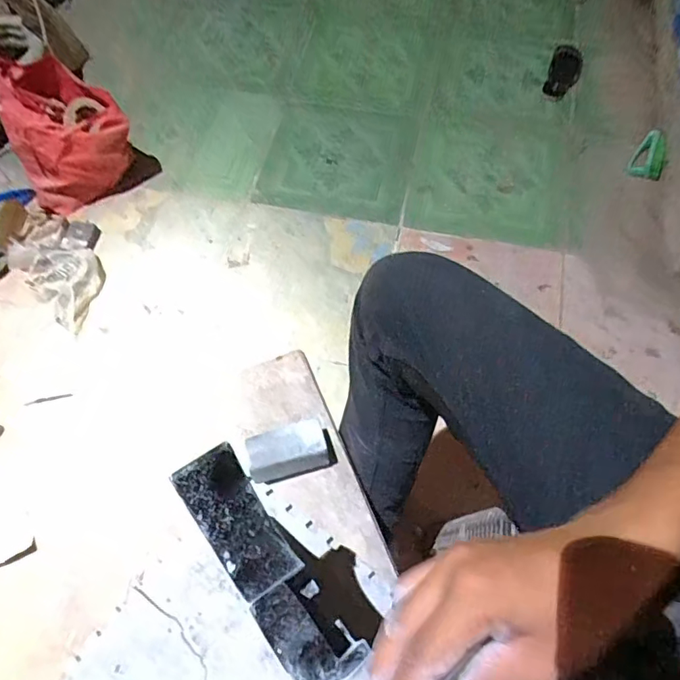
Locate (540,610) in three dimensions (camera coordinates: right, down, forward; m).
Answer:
(0.094, 0.128, 0.237)

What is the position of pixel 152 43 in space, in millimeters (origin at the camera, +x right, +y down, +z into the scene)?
(-555, -872, 1631)

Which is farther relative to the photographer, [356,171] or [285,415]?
[356,171]

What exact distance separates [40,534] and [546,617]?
580mm

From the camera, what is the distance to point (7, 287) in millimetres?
1255

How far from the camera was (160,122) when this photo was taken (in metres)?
1.48

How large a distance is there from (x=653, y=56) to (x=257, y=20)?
3.957 ft

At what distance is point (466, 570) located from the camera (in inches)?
9.78

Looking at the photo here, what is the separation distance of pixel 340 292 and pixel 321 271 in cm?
8.0

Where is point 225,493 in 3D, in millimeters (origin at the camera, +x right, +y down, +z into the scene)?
(-78, 105, 349)

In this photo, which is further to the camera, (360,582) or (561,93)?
(561,93)

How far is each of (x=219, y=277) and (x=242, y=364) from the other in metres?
0.24

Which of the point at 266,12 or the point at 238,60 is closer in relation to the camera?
the point at 238,60

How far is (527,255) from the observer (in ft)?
4.07

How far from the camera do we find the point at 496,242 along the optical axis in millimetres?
1259

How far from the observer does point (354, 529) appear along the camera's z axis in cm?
59.0

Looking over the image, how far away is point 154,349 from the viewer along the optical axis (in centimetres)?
115.5

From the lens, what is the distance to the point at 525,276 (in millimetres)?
1224

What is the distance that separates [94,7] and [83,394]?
118.4 centimetres

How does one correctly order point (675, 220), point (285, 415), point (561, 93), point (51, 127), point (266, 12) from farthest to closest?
point (266, 12), point (561, 93), point (675, 220), point (51, 127), point (285, 415)

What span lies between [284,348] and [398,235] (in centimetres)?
40.7

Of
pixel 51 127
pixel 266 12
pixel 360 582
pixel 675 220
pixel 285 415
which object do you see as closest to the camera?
pixel 360 582

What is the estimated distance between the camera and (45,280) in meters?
1.12
